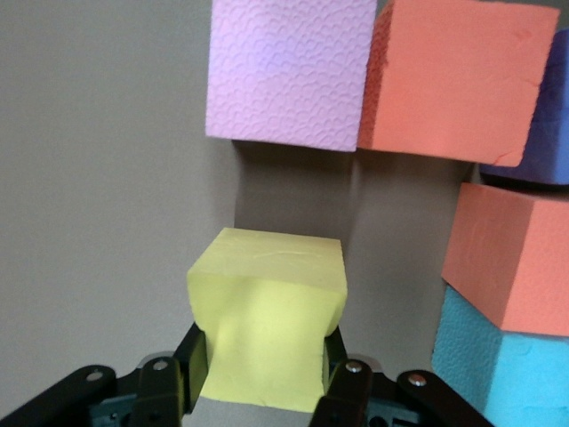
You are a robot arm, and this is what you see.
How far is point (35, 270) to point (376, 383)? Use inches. 8.6 inches
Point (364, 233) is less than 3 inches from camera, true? No
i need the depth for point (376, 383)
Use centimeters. 11.4 centimeters
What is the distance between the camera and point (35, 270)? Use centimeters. 21.7 centimeters
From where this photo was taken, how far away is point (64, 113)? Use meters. 0.194 meters
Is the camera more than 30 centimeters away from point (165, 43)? No
